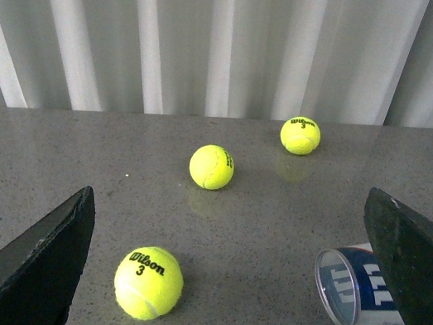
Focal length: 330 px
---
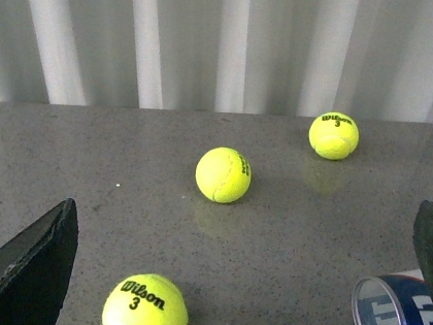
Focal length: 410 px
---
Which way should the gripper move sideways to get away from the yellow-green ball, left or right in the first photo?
Right.
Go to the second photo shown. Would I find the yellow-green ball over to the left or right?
Left.
